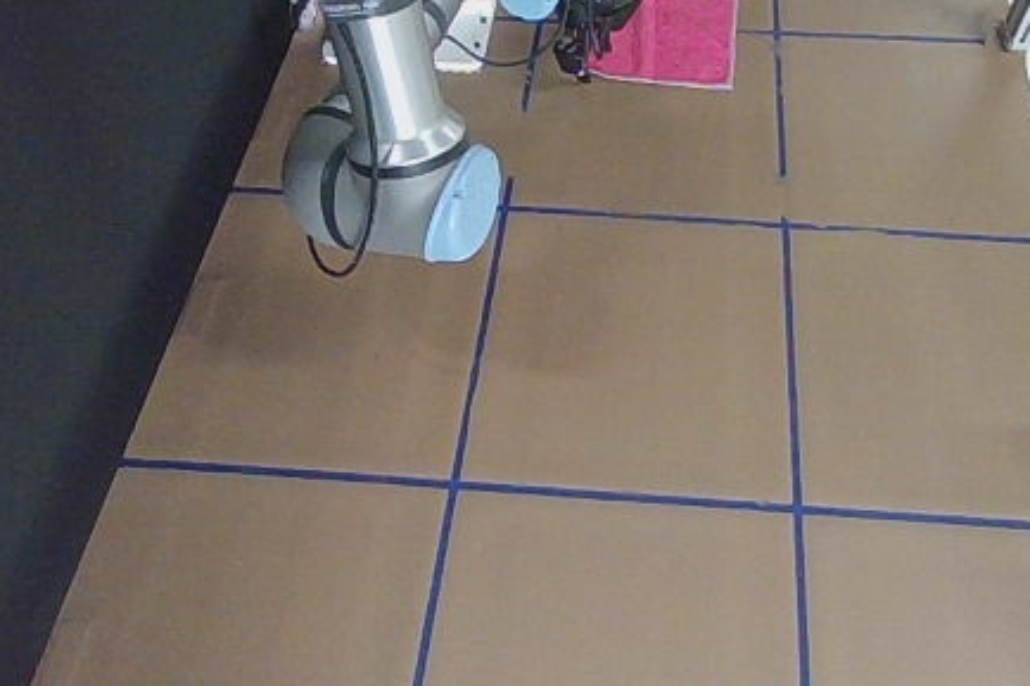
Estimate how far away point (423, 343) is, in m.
1.128
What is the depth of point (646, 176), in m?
1.289
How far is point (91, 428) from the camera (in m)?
1.133
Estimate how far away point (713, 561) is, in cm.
97.5
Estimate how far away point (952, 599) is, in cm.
95.4
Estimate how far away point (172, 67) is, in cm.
124.6
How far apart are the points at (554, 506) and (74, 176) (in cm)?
68.7
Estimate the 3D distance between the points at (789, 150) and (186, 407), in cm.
89.1
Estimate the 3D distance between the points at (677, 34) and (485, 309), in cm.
59.7
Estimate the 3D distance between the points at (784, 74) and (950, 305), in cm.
46.4
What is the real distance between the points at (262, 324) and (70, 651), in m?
0.410
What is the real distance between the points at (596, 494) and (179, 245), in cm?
76.4
